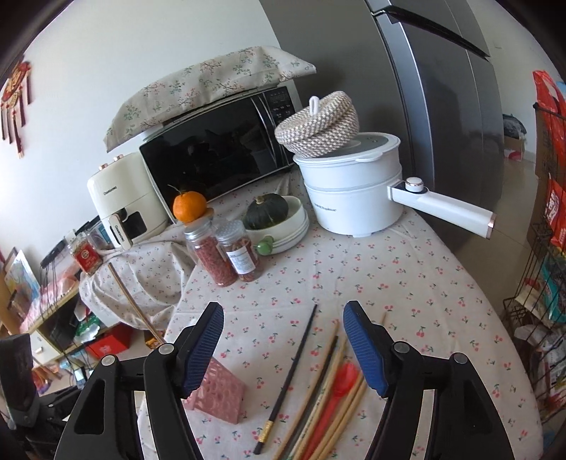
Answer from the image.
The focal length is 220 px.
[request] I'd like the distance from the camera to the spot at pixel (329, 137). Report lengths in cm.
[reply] about 33.8cm
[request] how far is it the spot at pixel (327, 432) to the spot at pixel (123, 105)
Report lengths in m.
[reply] about 0.747m
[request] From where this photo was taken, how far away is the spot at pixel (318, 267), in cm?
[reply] about 41.8cm
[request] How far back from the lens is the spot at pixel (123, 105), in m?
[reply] about 0.345m
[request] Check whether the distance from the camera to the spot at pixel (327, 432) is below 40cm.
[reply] yes
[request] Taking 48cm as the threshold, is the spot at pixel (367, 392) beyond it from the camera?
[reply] no
